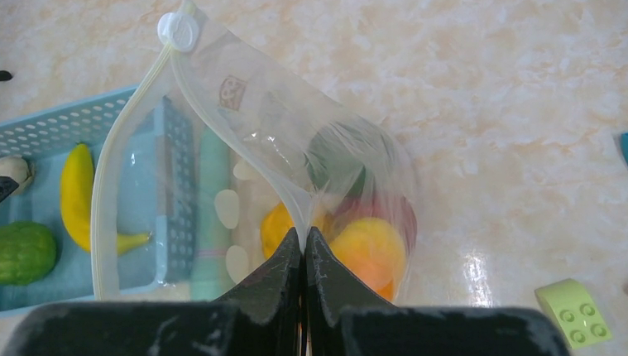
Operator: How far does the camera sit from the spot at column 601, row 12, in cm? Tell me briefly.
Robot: Maybe 36.4 cm.
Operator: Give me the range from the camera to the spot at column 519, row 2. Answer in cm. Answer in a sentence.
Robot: It's roughly 38.7 cm from the lens.
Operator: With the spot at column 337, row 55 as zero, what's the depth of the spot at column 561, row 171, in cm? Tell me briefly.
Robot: Estimated -8.6 cm.
